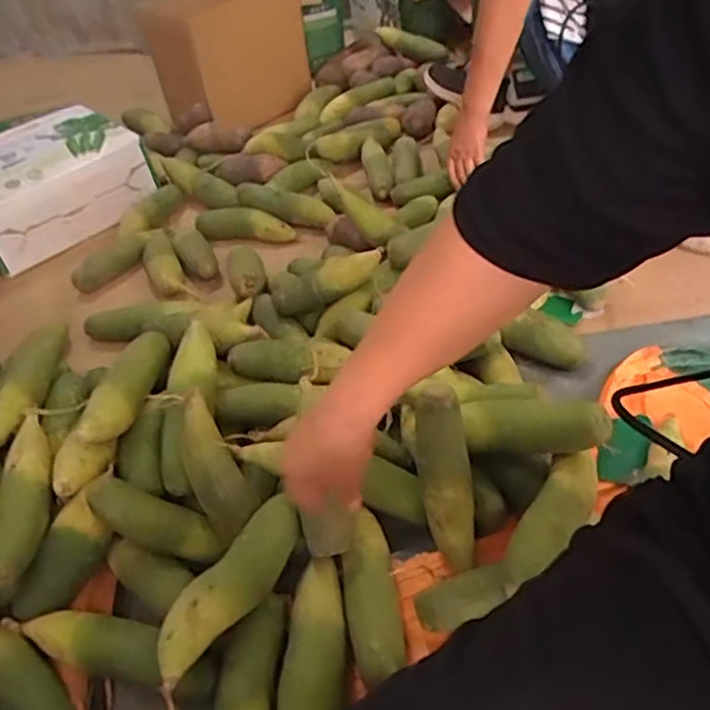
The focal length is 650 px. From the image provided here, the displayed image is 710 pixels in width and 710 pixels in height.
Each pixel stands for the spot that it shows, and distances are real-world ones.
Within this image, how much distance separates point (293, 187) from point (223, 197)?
15.2cm

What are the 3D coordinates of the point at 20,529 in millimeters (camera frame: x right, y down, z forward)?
(-358, 188, 714)

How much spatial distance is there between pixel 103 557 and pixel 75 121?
1.049 m

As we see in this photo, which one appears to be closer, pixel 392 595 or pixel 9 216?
pixel 392 595

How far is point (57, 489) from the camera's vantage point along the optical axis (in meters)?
0.741

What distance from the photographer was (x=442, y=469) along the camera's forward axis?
694mm

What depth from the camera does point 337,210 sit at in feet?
4.213

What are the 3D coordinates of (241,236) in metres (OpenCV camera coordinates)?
(-0.224, -0.235, 1.322)

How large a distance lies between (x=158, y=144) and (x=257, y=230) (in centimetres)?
48.9

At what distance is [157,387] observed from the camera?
33.92 inches

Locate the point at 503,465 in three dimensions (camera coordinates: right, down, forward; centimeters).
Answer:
(17.2, 12.7, 74.4)

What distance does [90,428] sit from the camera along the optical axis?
74.7cm

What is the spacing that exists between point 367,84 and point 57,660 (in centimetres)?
154.7

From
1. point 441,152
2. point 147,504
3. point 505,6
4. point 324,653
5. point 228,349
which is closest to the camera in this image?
point 324,653

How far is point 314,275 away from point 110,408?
1.221 feet

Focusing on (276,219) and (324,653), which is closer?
(324,653)

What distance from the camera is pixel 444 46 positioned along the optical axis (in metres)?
1.840

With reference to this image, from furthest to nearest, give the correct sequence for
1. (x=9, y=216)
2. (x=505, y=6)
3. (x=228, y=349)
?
1. (x=9, y=216)
2. (x=505, y=6)
3. (x=228, y=349)

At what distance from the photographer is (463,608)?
0.633 meters

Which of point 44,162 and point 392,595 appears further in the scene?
point 44,162

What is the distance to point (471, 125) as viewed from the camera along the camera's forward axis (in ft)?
3.853

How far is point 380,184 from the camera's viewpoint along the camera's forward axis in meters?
1.346

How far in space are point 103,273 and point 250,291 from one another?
0.356 meters
